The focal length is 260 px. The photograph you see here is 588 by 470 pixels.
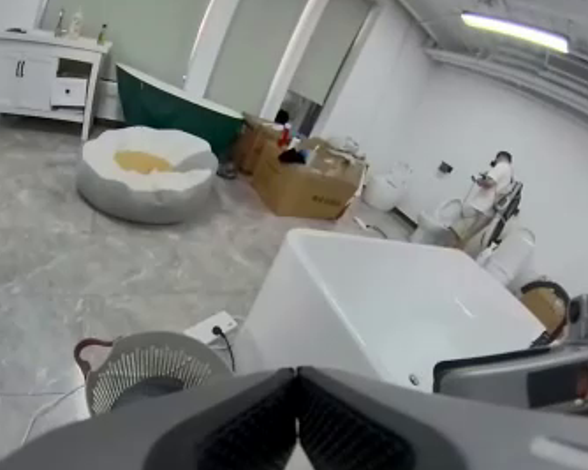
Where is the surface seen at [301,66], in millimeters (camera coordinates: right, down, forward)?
(105, -2110, 2998)

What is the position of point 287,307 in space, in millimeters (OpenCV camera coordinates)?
(-16, 194, 695)

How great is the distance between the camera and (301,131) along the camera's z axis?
12.034 feet

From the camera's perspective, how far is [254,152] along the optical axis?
2481 millimetres

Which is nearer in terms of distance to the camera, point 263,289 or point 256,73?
point 263,289

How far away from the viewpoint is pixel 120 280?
99.8cm

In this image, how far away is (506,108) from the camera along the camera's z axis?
2874 millimetres

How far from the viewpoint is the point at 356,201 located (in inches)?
148.97

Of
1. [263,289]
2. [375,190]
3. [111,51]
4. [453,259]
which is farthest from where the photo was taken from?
[375,190]

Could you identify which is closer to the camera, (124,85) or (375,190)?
(124,85)

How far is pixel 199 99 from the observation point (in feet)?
7.754

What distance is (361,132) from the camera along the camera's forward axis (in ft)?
12.571

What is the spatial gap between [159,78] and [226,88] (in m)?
0.744

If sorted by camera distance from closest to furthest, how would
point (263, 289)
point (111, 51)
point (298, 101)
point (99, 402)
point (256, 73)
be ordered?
point (99, 402) → point (263, 289) → point (111, 51) → point (256, 73) → point (298, 101)

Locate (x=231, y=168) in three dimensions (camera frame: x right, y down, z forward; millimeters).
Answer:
(-597, -645, 2467)

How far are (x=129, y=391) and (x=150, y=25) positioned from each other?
300.6cm

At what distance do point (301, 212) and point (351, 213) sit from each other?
99.5 centimetres

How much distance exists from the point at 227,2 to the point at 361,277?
2.934 meters

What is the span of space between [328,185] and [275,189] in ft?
1.503

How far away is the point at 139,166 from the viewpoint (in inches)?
56.25

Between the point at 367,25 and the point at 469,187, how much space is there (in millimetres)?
2591

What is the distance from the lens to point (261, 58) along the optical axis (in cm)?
273.9
